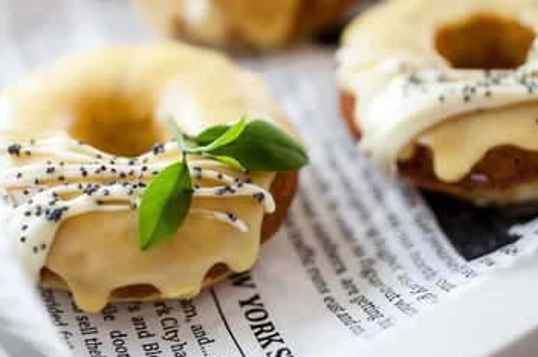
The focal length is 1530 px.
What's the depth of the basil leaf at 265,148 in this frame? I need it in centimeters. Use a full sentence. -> The range from the camera to the basil leaf at 265,148 is 34.7 cm.
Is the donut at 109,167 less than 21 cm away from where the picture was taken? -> No
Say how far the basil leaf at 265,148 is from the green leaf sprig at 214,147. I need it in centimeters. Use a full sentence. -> As the crow flies, the basil leaf at 265,148 to the green leaf sprig at 214,147 is 1.4 cm.
